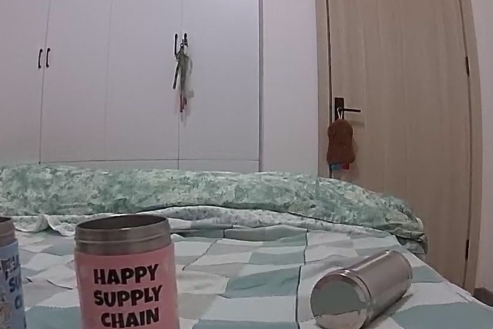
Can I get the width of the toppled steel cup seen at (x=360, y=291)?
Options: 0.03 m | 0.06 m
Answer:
0.06 m
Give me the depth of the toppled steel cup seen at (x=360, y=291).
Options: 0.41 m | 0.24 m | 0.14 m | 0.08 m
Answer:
0.41 m
